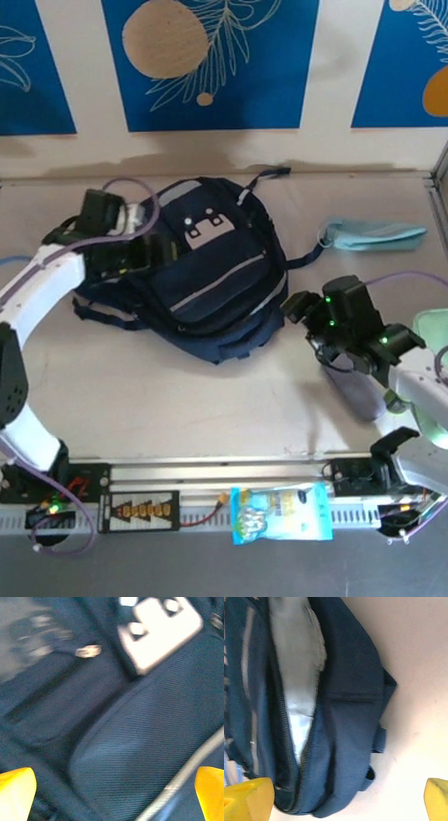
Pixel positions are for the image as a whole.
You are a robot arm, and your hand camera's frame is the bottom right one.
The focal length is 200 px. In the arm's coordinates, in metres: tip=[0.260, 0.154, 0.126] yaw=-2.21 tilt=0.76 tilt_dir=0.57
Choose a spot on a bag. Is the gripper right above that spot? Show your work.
Bag: pixel (347, 697)
Spot straight below the gripper: (434, 734)
Offset right in the picture: about -0.059 m
Offset up in the picture: about 0.033 m
Picture right, in the arm's axes = (cos(yaw), sin(yaw)) = (cos(-2.21), sin(-2.21)) = (-0.597, -0.803)
Picture up, in the arm's axes = (-sin(yaw), cos(yaw)) = (0.803, -0.597)
Move = offset right * picture right + offset up * picture up = -0.059 * (-0.597, -0.803) + 0.033 * (0.803, -0.597) = (0.062, 0.028) m
Goal = tip + move = (0.260, 0.154) + (0.062, 0.028) = (0.322, 0.182) m
Length of the move = sqrt(0.062^2 + 0.028^2) = 0.068 m
Lined up (within 0.02 m)? 0.068 >= 0.02, so no
